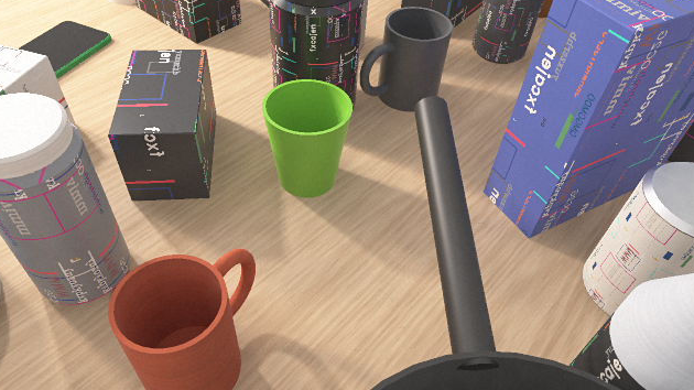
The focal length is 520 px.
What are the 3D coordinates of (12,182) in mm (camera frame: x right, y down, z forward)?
(-188, -7, 293)

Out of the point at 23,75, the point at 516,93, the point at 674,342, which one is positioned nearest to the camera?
the point at 674,342

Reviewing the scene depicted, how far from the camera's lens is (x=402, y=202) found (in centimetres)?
47.7

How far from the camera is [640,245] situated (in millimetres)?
356

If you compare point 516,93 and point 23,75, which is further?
point 516,93

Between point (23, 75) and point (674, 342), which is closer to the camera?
point (674, 342)

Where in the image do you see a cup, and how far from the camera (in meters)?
(306, 151), 0.422 meters

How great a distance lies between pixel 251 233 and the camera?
1.451ft

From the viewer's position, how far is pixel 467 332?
10.21 inches

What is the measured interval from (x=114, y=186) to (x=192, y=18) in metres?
0.245

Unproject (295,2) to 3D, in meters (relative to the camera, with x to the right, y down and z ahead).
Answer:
(-0.043, -0.162, 0.450)

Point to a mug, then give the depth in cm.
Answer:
[409, 57], 52.4 cm

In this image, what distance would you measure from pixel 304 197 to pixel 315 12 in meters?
0.159

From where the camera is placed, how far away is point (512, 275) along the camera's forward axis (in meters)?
0.427

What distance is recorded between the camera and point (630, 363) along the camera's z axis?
257 millimetres

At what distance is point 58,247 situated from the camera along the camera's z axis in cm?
33.4

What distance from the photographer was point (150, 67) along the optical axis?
46.8 centimetres

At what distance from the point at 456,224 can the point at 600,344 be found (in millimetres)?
100

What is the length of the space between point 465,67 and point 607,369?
0.435 meters
